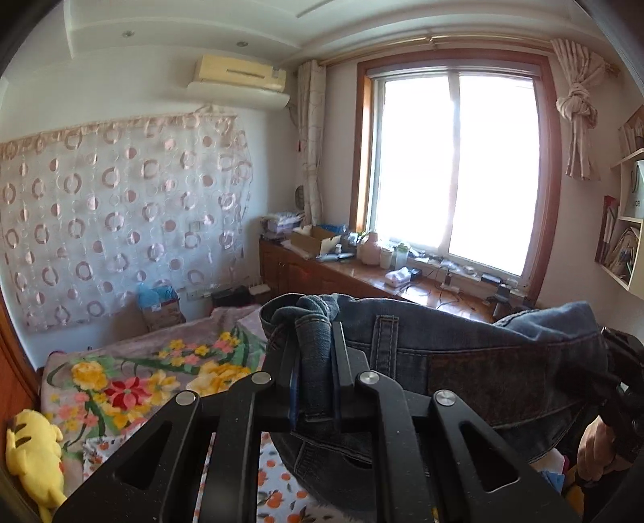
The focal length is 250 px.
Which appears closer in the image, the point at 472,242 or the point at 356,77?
the point at 472,242

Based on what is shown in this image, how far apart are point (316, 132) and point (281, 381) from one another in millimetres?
2181

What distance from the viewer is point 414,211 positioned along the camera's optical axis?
1685 millimetres

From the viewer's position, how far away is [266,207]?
216.5cm

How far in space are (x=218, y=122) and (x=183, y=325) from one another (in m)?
1.53

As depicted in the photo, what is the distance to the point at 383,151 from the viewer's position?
175.5cm

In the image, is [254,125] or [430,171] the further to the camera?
[254,125]

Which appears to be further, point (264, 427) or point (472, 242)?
point (472, 242)

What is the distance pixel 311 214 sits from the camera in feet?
6.79

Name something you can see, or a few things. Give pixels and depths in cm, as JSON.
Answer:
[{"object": "bed", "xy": [133, 374], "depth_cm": 82.5}, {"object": "jeans", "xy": [463, 354], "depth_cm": 12.6}]

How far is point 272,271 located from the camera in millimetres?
2135

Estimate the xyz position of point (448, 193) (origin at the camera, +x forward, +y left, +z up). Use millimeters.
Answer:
(1462, -905, 520)

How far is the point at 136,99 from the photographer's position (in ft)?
3.61

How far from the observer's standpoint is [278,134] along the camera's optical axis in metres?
2.02

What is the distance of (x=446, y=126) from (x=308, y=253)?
54.99 inches

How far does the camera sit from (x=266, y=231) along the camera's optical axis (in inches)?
85.93

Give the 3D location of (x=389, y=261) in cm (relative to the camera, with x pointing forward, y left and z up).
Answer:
(161.2, -49.7, 5.7)

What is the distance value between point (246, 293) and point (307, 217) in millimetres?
846
